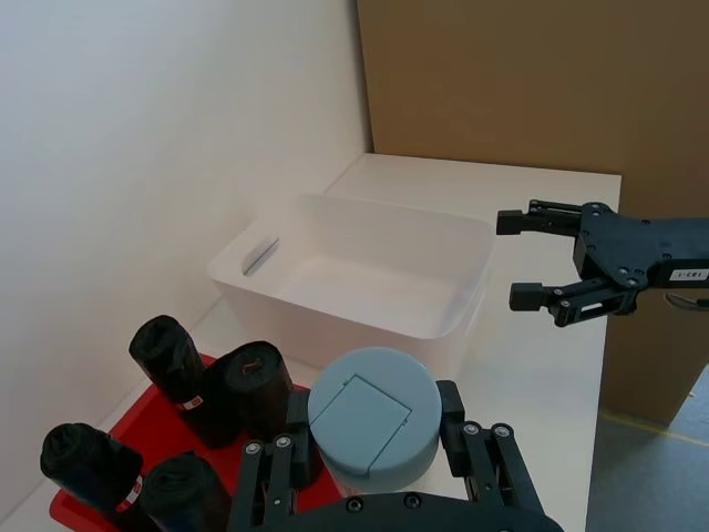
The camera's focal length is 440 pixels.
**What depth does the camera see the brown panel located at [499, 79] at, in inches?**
29

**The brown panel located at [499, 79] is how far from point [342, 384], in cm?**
71

